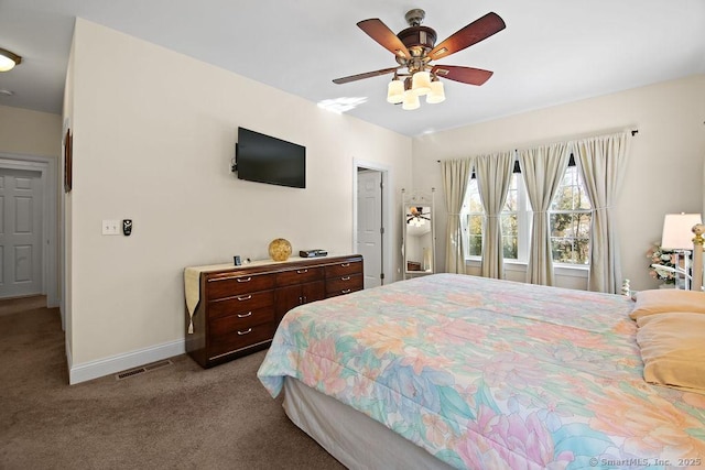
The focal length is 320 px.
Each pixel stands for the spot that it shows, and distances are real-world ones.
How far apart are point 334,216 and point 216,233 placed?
5.34ft

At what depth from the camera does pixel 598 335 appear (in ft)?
4.86

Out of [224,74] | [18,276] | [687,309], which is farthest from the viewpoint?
[18,276]

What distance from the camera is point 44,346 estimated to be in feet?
10.2

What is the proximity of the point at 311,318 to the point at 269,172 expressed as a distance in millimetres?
2165

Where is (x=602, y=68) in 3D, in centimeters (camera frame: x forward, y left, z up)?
(309, -244, 162)

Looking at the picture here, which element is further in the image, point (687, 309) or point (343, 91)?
point (343, 91)

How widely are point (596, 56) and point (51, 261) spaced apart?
7.07m

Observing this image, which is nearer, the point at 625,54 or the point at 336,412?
the point at 336,412

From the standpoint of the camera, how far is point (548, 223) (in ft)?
13.1

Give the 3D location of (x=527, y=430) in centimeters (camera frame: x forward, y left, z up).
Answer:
(91, -50, -56)

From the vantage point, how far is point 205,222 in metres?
3.10

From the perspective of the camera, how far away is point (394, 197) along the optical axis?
17.0ft

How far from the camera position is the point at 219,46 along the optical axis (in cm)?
278

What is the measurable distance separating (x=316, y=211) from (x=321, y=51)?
1874 mm

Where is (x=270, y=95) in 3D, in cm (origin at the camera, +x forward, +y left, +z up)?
(359, 93, 159)

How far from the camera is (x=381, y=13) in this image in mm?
2303

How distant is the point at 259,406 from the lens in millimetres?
2092

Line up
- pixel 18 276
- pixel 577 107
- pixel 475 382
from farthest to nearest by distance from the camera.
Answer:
pixel 18 276 → pixel 577 107 → pixel 475 382

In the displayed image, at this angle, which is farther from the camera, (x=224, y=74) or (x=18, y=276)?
(x=18, y=276)

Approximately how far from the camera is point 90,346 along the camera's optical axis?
247 centimetres

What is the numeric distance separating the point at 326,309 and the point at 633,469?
1.39m

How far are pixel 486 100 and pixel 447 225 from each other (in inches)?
72.1
